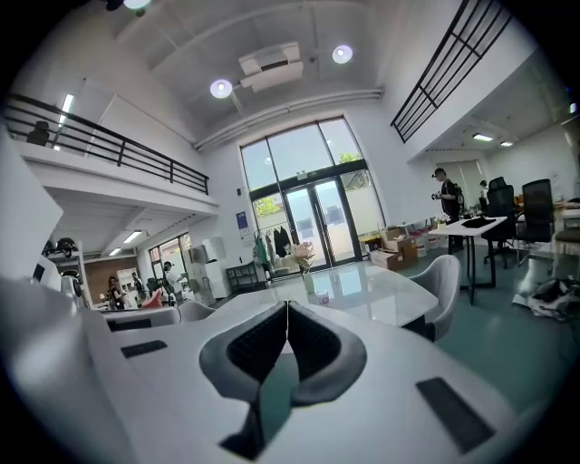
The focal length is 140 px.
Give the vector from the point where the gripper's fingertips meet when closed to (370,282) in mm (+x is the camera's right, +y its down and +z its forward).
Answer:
(459, 208, 572)

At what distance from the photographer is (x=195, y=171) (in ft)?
10.294

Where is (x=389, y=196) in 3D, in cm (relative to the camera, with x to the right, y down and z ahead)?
(254.5, -100.7, 296.5)

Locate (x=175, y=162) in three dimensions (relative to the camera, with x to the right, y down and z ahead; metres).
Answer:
(-2.716, -1.744, 2.474)

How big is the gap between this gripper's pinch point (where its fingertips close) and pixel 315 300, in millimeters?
659

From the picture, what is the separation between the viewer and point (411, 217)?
2.853m

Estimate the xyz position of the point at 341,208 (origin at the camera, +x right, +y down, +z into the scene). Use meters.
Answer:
(1.365, -0.704, 3.434)

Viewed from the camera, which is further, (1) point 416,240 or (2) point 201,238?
(2) point 201,238

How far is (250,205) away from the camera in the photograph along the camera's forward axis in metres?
3.658

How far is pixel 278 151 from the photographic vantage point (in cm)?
368.3

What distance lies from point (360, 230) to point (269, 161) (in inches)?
125.96

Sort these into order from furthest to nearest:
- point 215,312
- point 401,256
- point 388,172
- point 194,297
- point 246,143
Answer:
1. point 246,143
2. point 194,297
3. point 388,172
4. point 401,256
5. point 215,312

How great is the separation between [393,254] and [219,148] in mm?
5466

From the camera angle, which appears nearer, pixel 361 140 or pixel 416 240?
pixel 416 240

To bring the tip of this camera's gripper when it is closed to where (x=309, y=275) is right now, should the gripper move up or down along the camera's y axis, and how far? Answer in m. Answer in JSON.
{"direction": "down", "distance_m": 0.180}

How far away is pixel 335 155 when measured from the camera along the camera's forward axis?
135.99 inches

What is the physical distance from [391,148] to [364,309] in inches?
174.99

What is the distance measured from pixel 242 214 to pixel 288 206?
49.83 inches

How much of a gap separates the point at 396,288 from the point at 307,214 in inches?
124.50

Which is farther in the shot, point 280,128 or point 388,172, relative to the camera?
point 280,128

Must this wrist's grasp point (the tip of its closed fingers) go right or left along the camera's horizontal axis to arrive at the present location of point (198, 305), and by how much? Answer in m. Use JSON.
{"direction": "left", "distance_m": 0.713}

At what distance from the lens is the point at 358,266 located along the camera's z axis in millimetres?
2981

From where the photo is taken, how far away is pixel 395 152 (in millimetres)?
2870

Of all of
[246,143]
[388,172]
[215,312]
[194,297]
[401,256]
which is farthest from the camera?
[246,143]

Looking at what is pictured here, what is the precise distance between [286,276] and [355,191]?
9.823 feet

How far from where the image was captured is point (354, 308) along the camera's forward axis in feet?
1.639

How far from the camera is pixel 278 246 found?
345.1 cm
